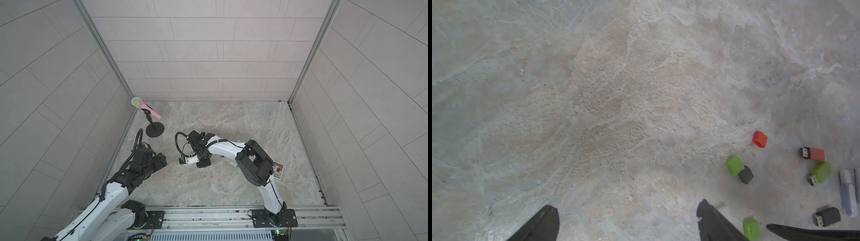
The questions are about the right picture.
What's the vertical misalignment between the gripper heading and the black drive seen at (x=826, y=217), seen in the wrist cam? Reply in plain English.
Looks like 0.158 m down.
Distance of the green drive seen at (x=819, y=173) from the gripper fingertips? Reply in plain English.
About 0.337 m from the green drive seen at (x=819, y=173).
Is the red drive seen at (x=813, y=154) inside 0.5 m of the manipulator's finger tips?
Yes.
